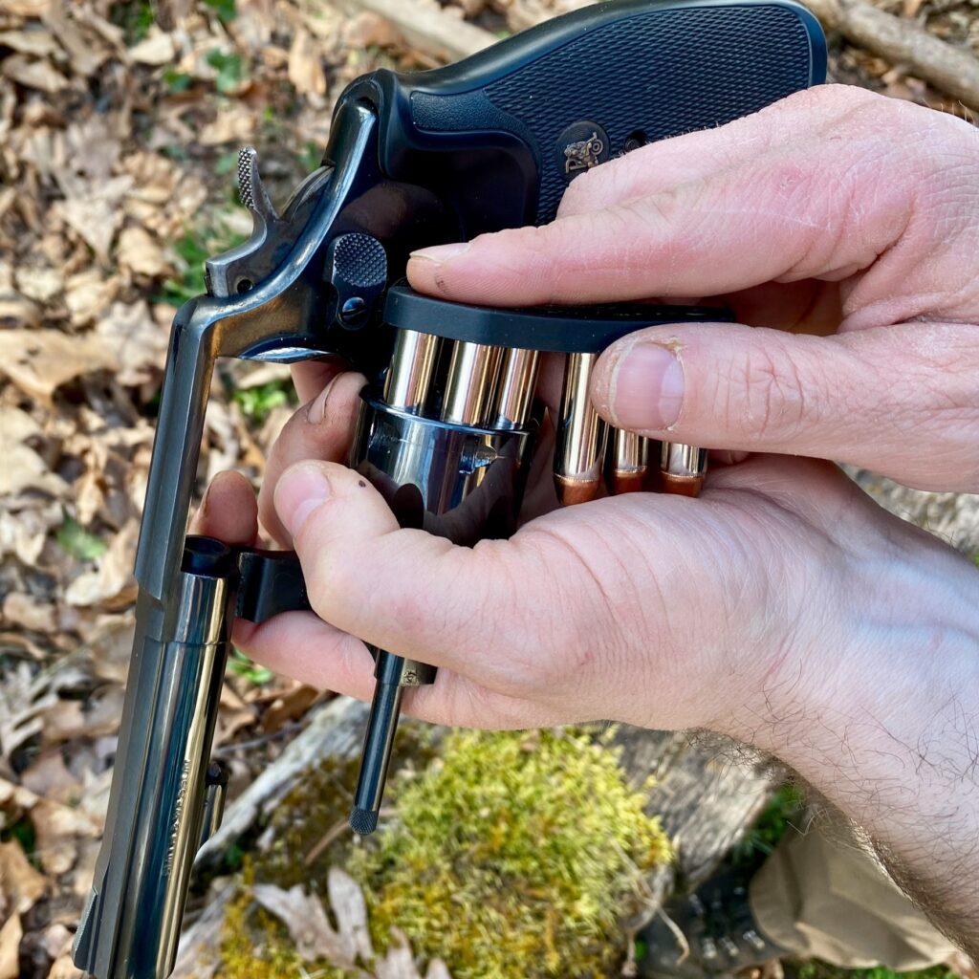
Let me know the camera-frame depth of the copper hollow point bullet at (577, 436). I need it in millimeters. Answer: ~293 millimeters
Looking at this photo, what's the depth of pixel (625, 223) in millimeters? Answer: ~271 millimeters
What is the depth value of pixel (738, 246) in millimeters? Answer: ~272 millimeters
